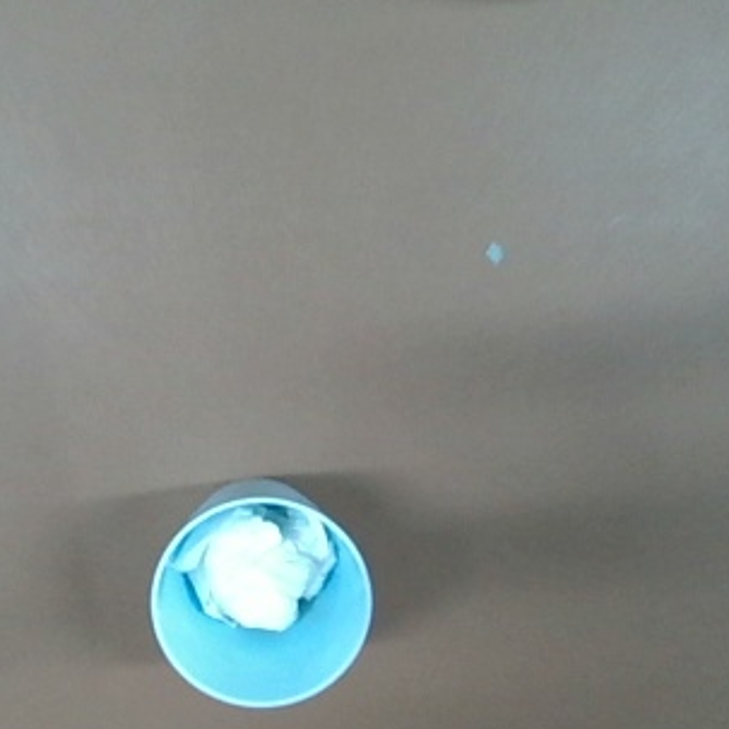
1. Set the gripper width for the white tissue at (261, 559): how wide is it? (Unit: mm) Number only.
56
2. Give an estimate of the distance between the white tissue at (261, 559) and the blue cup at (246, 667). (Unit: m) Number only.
0.042
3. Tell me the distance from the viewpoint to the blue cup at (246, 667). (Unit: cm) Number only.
35.9
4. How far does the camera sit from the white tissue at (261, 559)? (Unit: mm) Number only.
363
